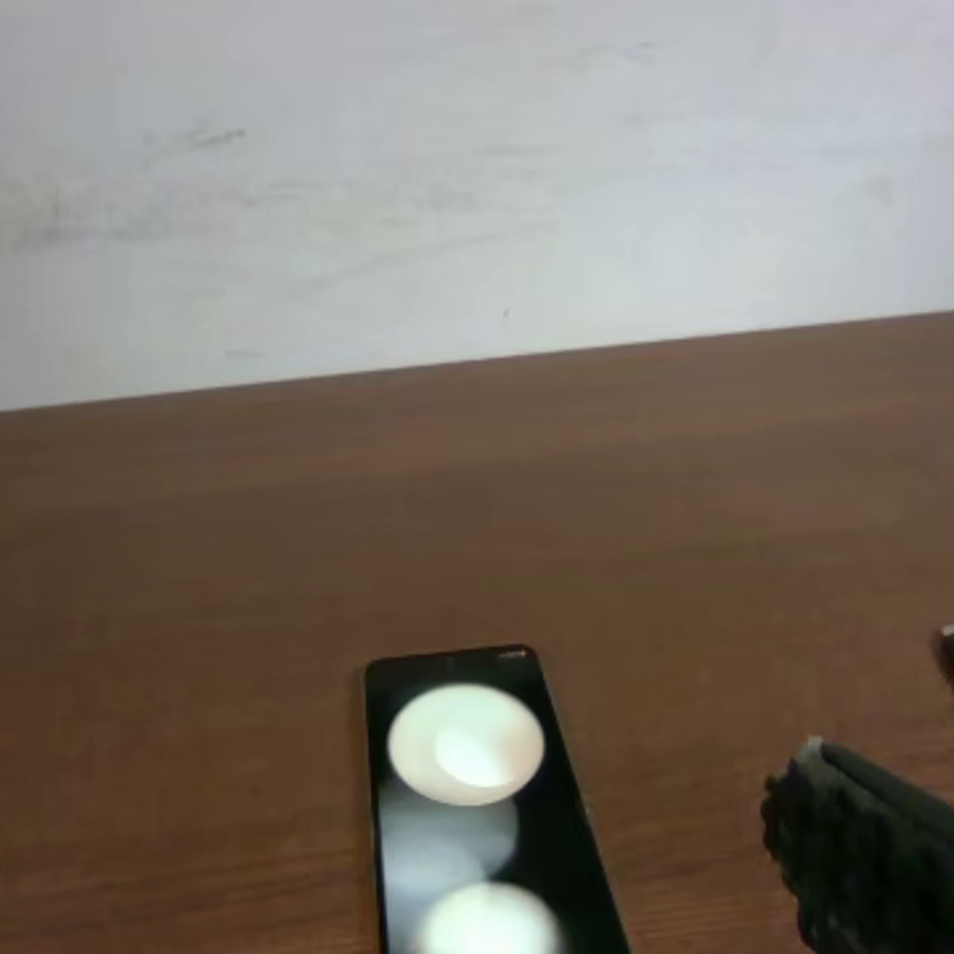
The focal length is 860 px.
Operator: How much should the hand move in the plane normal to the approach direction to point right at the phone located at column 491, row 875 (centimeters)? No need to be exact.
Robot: Move 3 cm right and 16 cm down.
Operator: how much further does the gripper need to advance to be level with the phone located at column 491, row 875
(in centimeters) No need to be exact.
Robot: Still 12 cm.
